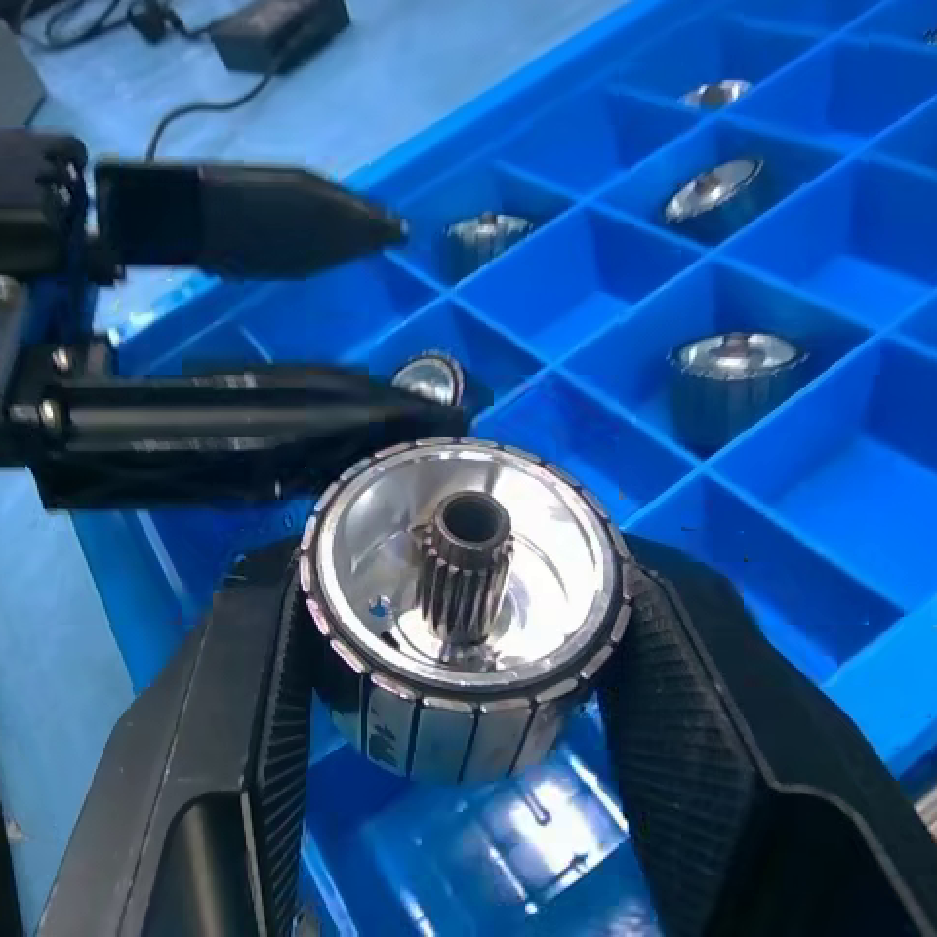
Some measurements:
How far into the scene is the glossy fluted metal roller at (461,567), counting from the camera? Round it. 8 centimeters
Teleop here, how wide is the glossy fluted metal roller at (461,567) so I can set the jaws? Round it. 3 centimeters
